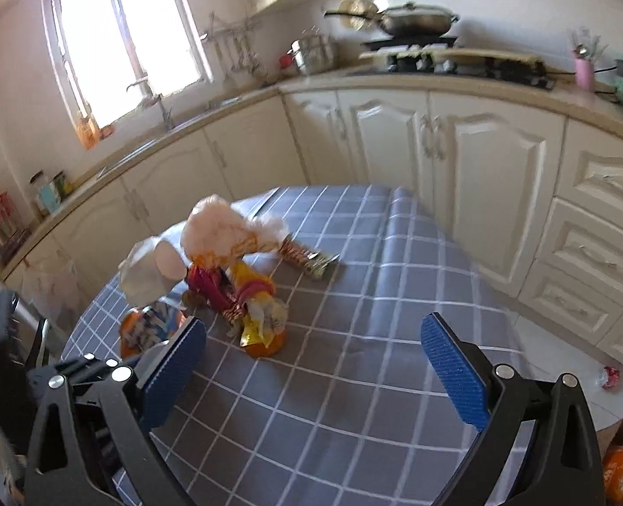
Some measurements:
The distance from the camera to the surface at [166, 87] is 53.1 in.
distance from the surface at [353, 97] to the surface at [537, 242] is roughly 31.4 in
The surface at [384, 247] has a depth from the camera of 10.5 in.
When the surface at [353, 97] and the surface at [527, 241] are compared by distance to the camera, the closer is the surface at [527, 241].
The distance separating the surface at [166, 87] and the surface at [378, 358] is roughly 76.3 in.
